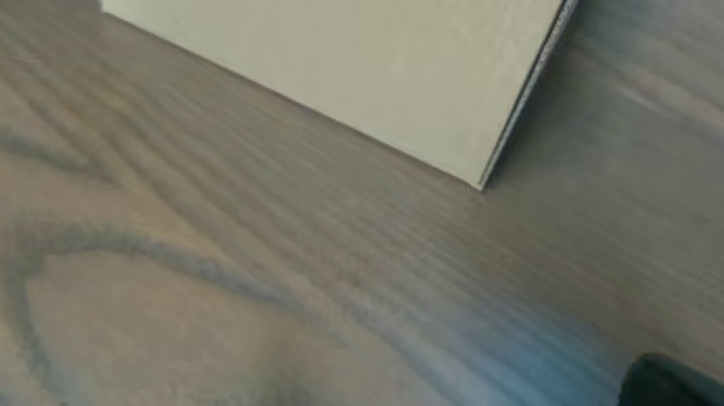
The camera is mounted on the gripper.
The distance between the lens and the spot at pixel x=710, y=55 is 348 mm.
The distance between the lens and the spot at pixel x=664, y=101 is 323 mm.
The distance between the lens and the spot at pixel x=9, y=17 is 294 mm.
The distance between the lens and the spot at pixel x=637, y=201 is 285 mm.
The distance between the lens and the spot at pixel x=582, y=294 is 256 mm.
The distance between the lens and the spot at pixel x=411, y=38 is 232 mm.
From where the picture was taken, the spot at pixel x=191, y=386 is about 213 mm away.
